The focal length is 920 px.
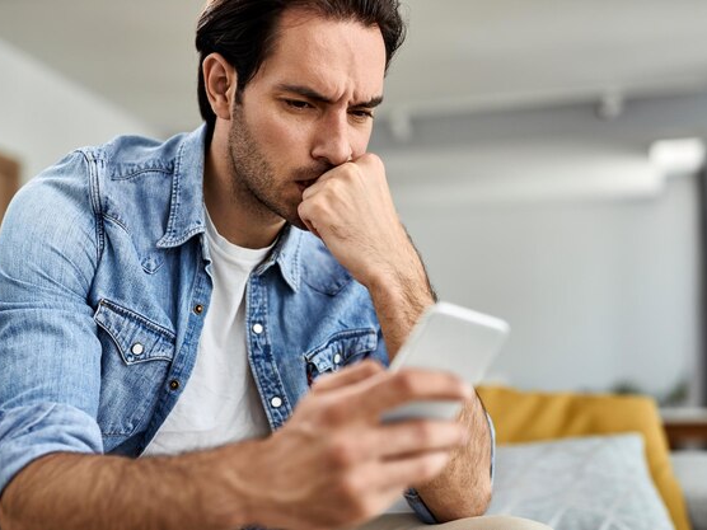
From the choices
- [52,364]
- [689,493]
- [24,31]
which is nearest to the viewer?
[52,364]

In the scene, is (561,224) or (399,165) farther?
(561,224)

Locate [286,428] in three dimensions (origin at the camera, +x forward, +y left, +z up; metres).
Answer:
(0.69, 0.05, -0.12)

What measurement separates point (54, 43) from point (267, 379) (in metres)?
4.81

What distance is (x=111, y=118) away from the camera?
22.1ft

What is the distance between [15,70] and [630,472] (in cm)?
500

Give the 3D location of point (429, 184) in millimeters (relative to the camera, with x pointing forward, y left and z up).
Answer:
(8550, -703, 744)

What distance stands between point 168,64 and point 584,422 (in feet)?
13.9

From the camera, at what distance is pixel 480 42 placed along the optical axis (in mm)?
5401

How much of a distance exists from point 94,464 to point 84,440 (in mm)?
97

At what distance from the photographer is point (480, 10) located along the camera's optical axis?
4949 mm

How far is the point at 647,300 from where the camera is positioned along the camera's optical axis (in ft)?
30.7

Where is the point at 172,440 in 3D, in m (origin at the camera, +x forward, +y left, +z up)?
(1.22, 0.24, -0.23)

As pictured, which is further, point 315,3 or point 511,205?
point 511,205

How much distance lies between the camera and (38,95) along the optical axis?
597 cm

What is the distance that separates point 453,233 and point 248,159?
29.2 ft

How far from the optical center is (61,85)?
618cm

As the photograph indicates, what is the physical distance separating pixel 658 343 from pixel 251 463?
9.13 m

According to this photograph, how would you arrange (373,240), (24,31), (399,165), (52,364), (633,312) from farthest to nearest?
(633,312) > (399,165) > (24,31) > (373,240) > (52,364)

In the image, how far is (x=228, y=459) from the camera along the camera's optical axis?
0.74 m

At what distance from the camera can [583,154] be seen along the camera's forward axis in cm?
721

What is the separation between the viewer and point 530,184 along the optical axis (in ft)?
28.7
